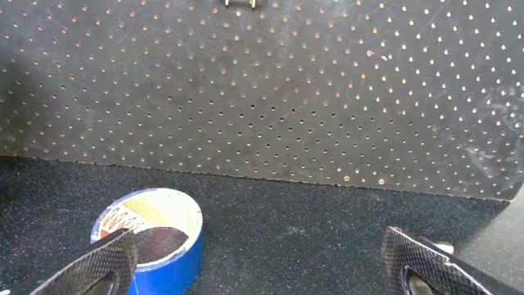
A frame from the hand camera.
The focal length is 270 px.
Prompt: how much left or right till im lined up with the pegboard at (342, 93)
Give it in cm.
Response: 9.5 cm to the right

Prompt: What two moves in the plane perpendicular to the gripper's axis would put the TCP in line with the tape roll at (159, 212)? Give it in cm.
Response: 10.8 cm to the left, 11.5 cm down

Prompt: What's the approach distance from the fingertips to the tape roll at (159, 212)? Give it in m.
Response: 0.139 m

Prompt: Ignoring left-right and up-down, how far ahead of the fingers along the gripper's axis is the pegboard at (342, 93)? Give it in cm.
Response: 25.0 cm

